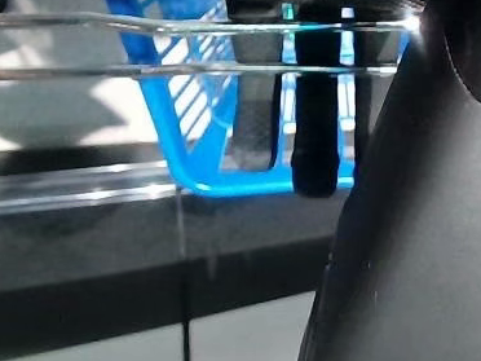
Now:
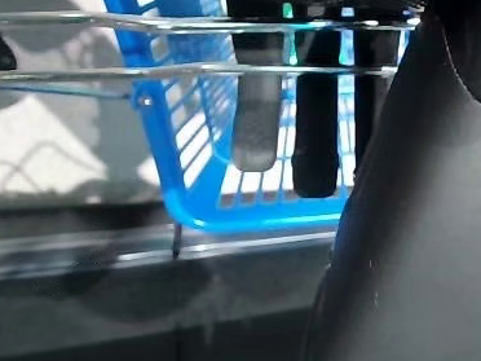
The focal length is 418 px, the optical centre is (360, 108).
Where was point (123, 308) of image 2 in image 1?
[129, 241]
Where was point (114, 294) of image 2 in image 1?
[120, 228]
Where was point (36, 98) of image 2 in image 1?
[31, 37]
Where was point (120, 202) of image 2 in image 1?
[119, 142]
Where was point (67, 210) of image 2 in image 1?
[67, 150]
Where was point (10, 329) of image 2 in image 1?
[20, 262]
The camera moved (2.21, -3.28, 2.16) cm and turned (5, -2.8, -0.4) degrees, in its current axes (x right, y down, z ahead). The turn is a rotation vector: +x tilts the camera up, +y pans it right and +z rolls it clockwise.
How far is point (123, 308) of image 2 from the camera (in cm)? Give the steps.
Match in image 1: (129, 241)
Lens distortion: small
With the camera's turn undone = (129, 241) rotated by (-5, 2.8, 0.4) degrees = (147, 277)
Disparity in y = 277 − 308 = -31 px
Pixels from centre = 277 − 108 = 169 px
Depth = (focal length × move down − pixels from centre × move ahead) ÷ disparity = (418 × (-3.28) − 169 × 2.16) ÷ (-31) = (-1371.04 − 365.04) ÷ (-31) = -1736.08 ÷ (-31) = 56.0 cm
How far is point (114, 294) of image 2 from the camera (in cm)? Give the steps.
Match in image 1: (120, 228)
Lens distortion: small
With the camera's turn undone = (120, 228) rotated by (-5, 2.8, 0.4) degrees = (139, 263)
Disparity in y = 263 − 294 = -31 px
Pixels from centre = 263 − 108 = 155 px
Depth = (focal length × move down − pixels from centre × move ahead) ÷ disparity = (418 × (-3.28) − 155 × 2.16) ÷ (-31) = (-1371.04 − 334.8) ÷ (-31) = -1705.84 ÷ (-31) = 55.0 cm
